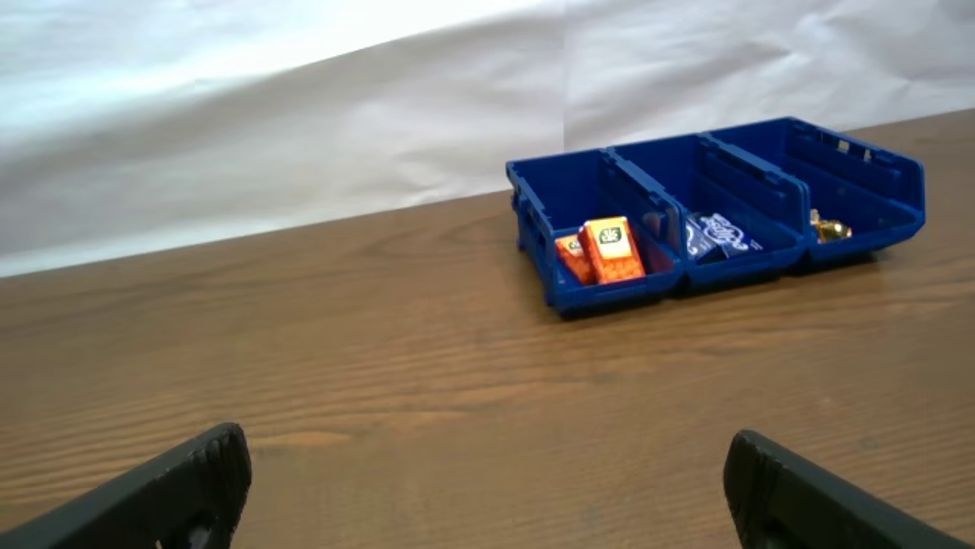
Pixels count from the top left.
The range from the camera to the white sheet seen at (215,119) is 21.0 inches.
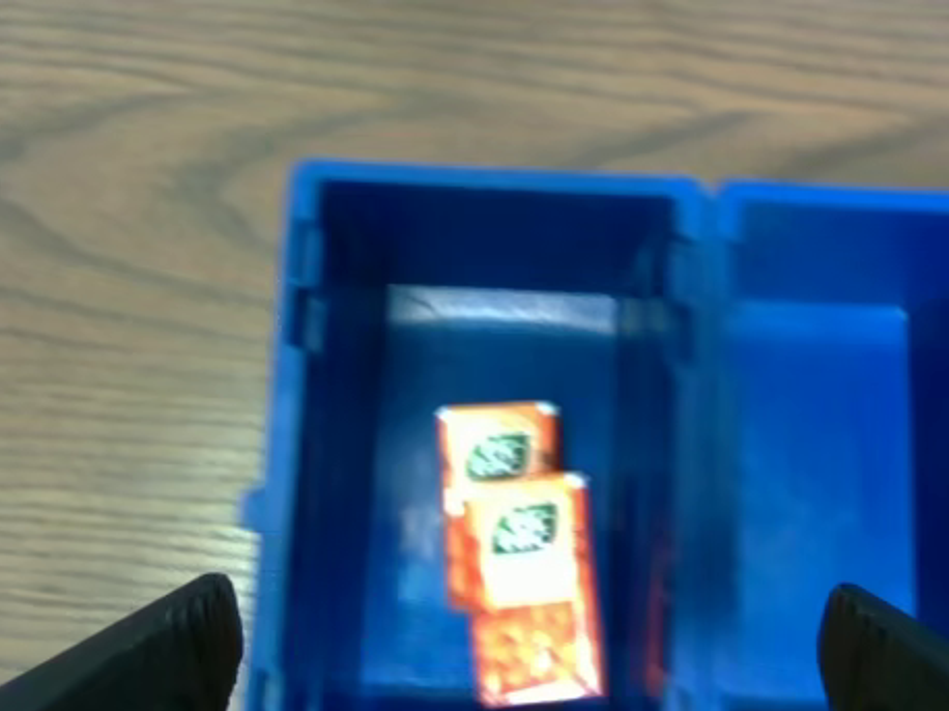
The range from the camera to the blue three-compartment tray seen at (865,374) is 9.1 inches.
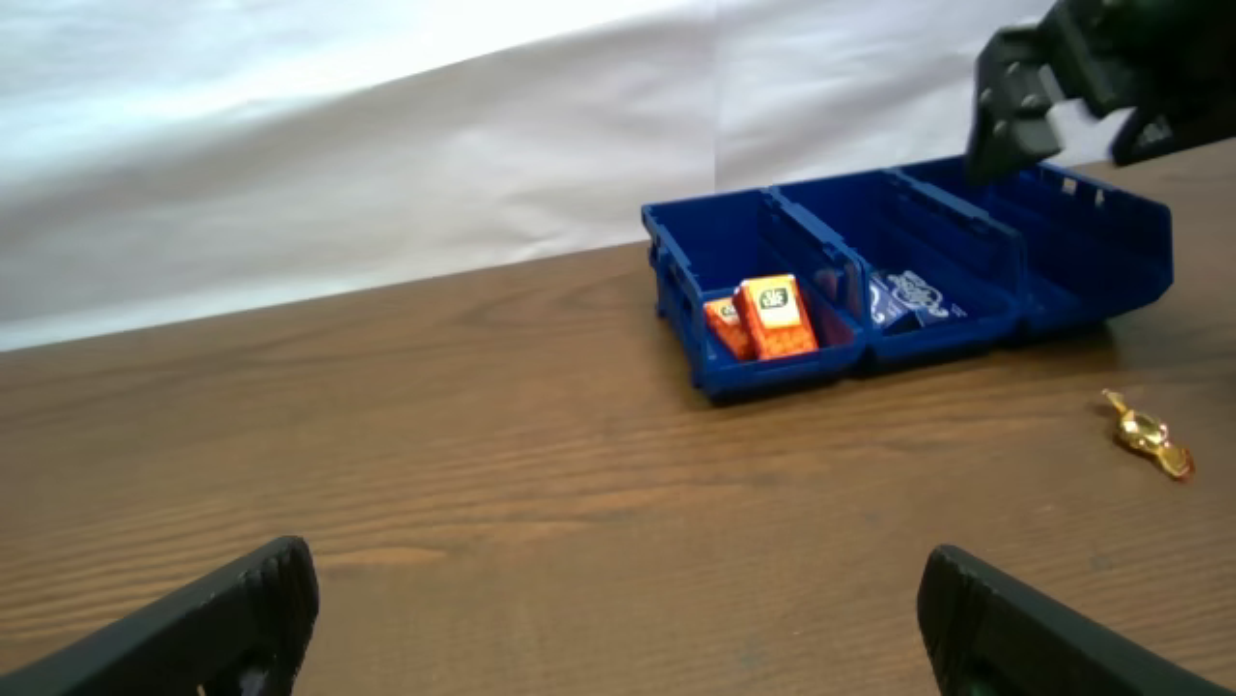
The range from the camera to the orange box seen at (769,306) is 15.5 inches.
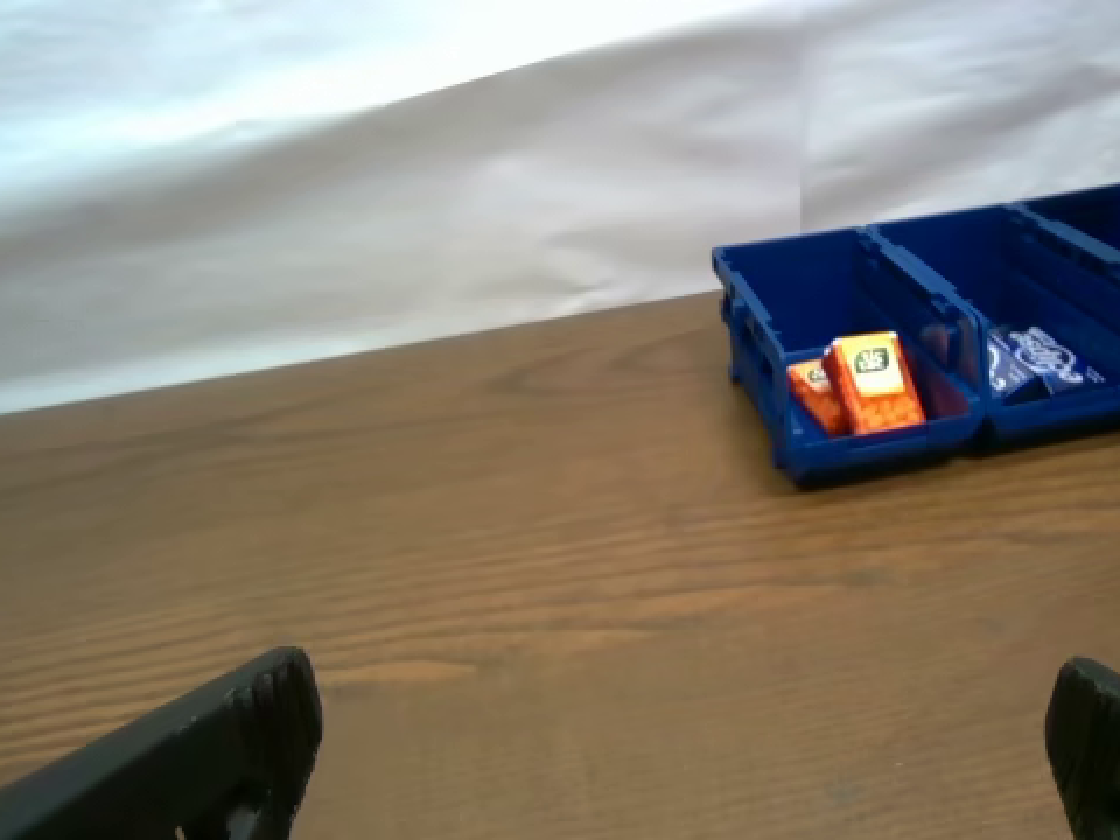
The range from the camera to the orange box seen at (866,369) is 15.5 inches.
